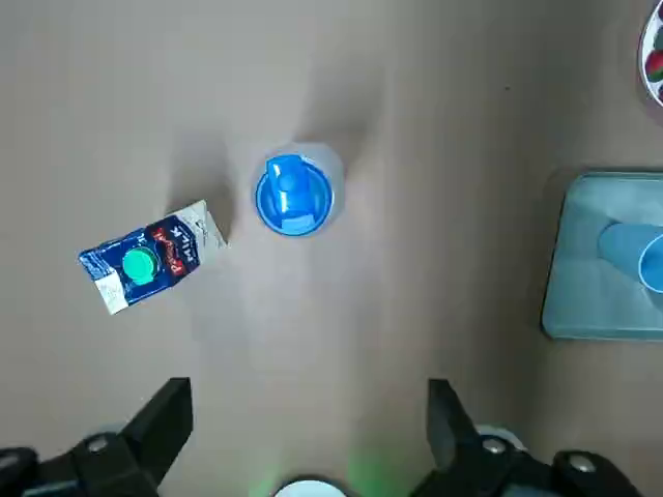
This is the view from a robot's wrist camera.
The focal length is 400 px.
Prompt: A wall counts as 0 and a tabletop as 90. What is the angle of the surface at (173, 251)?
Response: ~9 deg

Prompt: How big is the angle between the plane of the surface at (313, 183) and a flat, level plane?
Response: ~24 deg

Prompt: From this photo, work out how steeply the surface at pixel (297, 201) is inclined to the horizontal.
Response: ~7 deg

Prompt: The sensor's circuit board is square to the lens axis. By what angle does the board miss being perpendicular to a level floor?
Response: ~75 deg

